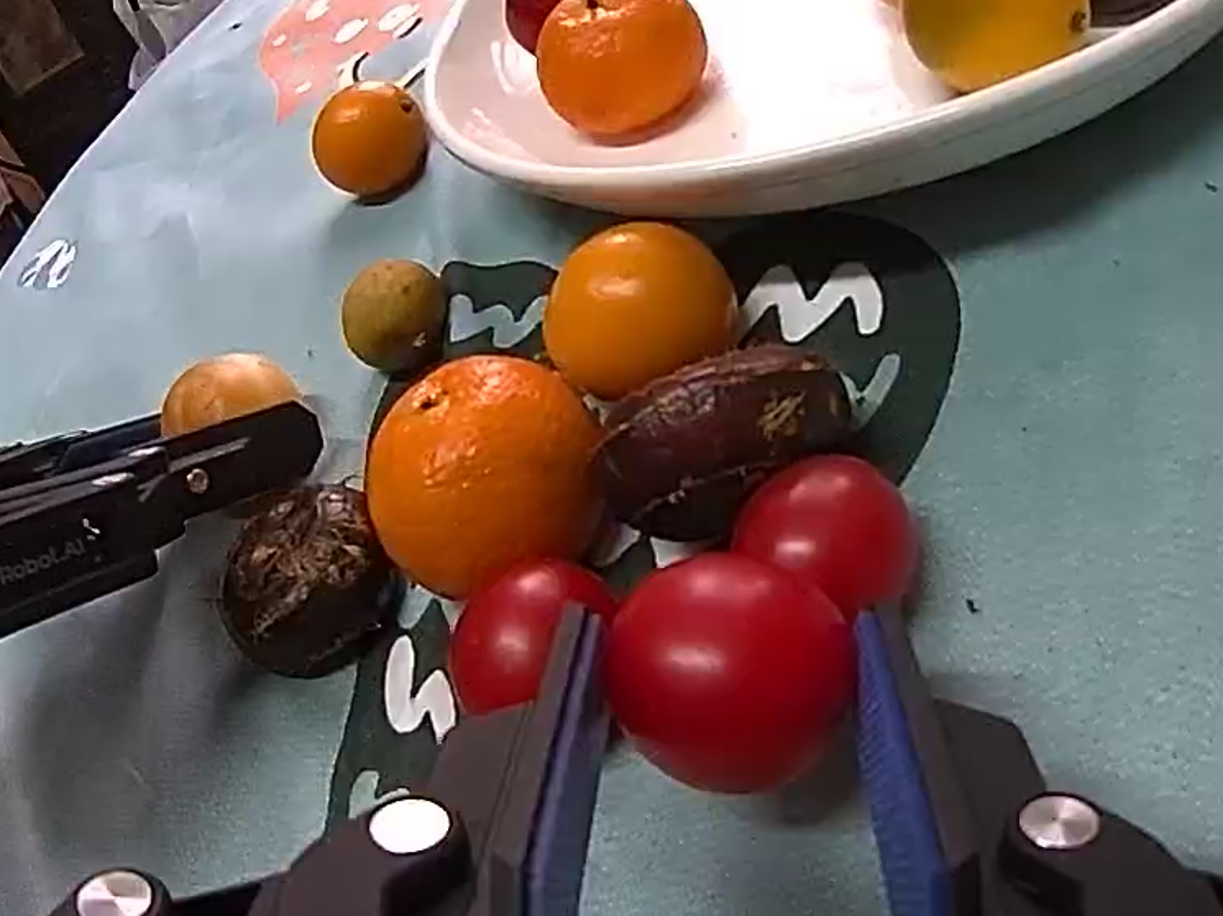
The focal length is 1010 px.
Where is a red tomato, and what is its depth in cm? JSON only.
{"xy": [728, 659], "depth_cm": 11.0}
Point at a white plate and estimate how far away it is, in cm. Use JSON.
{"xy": [818, 104], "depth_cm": 23.8}
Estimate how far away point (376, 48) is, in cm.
39.7
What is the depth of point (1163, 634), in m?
0.132
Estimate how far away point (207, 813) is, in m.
0.173
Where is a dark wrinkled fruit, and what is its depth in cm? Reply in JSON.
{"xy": [690, 444], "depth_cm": 15.0}
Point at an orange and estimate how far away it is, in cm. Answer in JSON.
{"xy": [636, 296], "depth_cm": 18.5}
